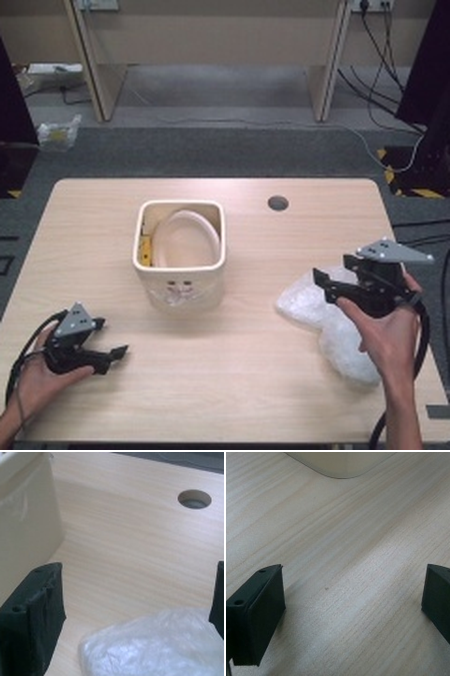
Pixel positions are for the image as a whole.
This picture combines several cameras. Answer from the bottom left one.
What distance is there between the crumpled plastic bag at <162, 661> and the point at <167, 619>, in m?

0.038 m

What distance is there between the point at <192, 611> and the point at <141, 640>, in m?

0.052 m

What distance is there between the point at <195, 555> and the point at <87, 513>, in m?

0.169 m

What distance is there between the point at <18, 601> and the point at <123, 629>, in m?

0.195 m

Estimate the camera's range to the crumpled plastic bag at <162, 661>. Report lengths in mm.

227 mm

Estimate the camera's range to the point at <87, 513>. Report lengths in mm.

406 mm

